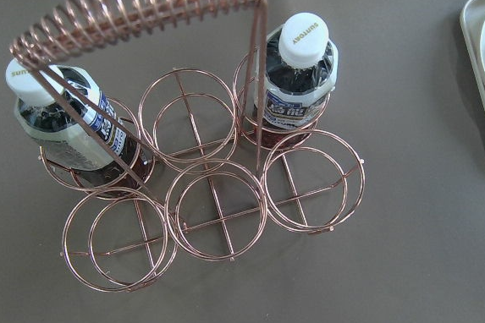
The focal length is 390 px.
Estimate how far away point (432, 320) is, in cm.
42.6
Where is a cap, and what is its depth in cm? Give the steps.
Location: (305, 32)
Edge pixels: (281, 35), (325, 46)
Apparent span = √((325 − 281)² + (46 − 35)²) = 45 px
Physical span ≈ 2.9 cm
Depth = focal length × physical span ÷ apparent span = 390 × 2.9 ÷ 45 = 25.1 cm
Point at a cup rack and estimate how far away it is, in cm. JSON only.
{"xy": [92, 22], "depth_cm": 13.1}
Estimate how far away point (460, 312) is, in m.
0.43
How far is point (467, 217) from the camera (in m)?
0.44
